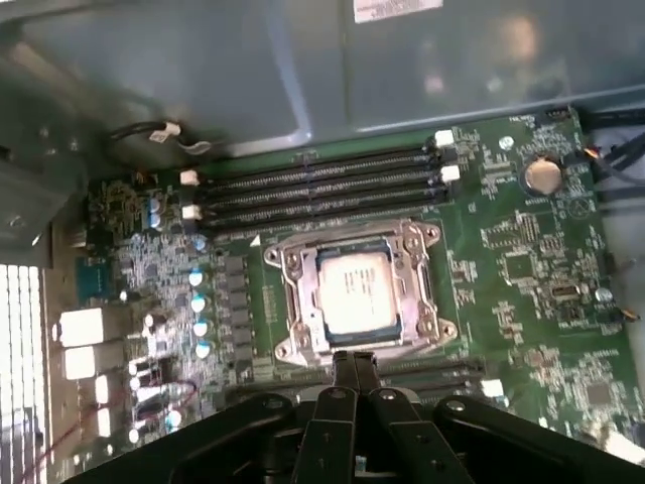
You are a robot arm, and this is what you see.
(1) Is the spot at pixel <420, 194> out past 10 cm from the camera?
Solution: yes
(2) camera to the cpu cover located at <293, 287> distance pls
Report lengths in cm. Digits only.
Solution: 22.7
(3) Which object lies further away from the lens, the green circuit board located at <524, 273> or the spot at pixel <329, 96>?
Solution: green circuit board located at <524, 273>
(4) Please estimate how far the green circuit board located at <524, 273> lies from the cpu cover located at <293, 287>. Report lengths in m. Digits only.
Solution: 0.131
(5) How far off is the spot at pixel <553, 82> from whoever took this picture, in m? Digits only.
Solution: 0.203
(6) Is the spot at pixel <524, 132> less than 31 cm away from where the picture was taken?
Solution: yes
